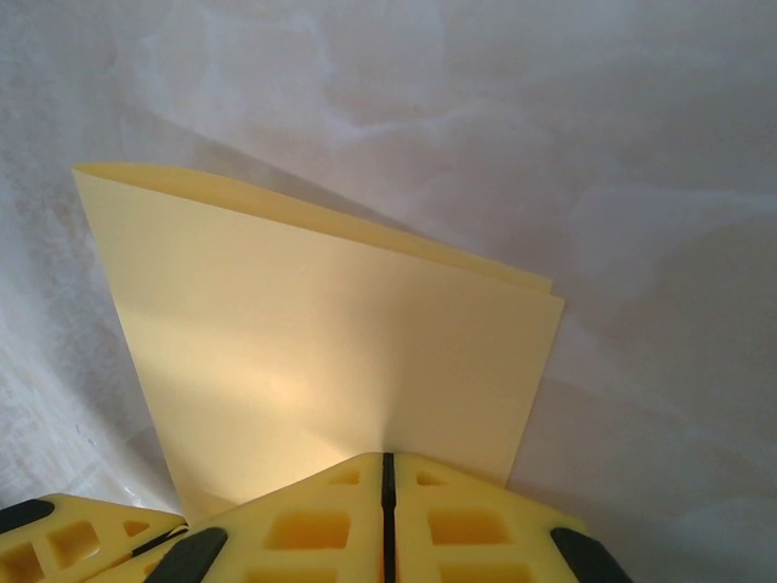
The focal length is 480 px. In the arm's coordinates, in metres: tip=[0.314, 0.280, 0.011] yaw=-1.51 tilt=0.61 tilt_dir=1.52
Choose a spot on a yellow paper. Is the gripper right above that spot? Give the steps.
Yellow paper: at (295, 349)
Where the gripper would land: (394, 474)
Error right in the picture ≈ -0.019 m
Error up in the picture ≈ 0.025 m
Picture right, in the arm's axes = (cos(yaw), sin(yaw)) = (cos(-1.51), sin(-1.51)) = (0.061, -0.998)
Picture up, in the arm's axes = (-sin(yaw), cos(yaw)) = (0.998, 0.061)
Move = error right * picture right + error up * picture up = -0.019 * (0.061, -0.998) + 0.025 * (0.998, 0.061) = (0.024, 0.020) m
Target = tip + move = (0.314, 0.280) + (0.024, 0.020) = (0.338, 0.300) m
Distance to move = sqrt(0.024^2 + 0.020^2) = 0.031 m
Lined up (within 0.02 m)? 0.031 >= 0.02, so no
